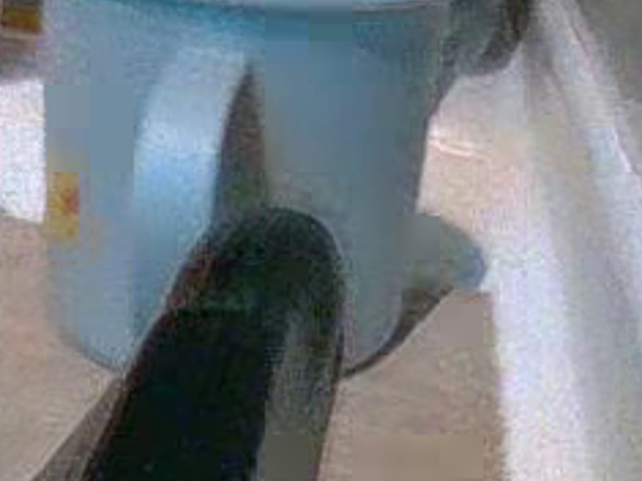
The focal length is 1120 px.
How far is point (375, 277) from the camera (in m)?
0.219
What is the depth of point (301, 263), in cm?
9.3
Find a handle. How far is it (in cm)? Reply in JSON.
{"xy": [200, 176], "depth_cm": 16.2}
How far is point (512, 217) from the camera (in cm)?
30.9
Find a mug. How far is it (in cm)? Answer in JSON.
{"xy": [236, 66], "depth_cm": 17.7}
